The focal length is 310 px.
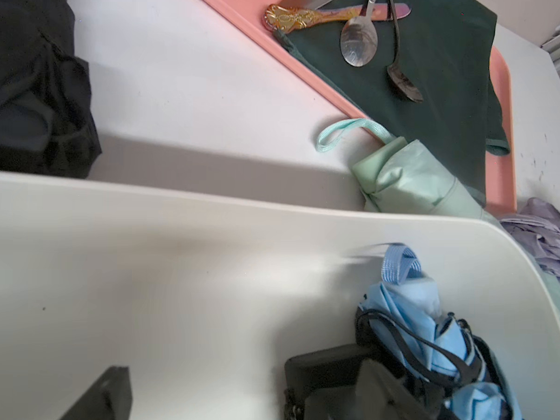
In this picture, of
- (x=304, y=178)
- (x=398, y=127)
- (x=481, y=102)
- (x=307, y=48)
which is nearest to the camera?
(x=304, y=178)

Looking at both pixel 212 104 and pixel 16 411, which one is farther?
pixel 212 104

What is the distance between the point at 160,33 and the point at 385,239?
0.192 meters

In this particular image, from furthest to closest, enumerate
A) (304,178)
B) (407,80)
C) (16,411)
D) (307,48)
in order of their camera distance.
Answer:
1. (407,80)
2. (307,48)
3. (304,178)
4. (16,411)

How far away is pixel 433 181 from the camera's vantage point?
0.230 metres

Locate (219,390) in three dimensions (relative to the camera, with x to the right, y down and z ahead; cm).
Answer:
(-3.2, 8.5, 15.9)

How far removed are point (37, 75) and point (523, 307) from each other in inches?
10.30

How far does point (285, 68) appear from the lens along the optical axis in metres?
0.256

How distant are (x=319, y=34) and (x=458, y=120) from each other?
0.567 feet

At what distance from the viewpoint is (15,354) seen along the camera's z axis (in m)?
0.121

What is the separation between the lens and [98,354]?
13.6 cm

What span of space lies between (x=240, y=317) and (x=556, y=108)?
1.995 ft

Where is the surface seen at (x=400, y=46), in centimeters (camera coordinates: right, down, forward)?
(12.4, -16.0, 33.7)

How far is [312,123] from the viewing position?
0.830 ft

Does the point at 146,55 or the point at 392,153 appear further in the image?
the point at 392,153

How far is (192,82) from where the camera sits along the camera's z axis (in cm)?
20.6

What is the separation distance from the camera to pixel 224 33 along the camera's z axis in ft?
0.767

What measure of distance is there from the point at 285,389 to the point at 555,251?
0.224m

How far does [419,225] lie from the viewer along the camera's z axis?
164 millimetres

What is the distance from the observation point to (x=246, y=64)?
0.235 m

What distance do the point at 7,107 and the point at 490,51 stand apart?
1.581 feet

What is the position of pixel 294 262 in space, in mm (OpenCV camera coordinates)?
(8, 30, 198)

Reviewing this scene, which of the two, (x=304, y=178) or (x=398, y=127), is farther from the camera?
(x=398, y=127)
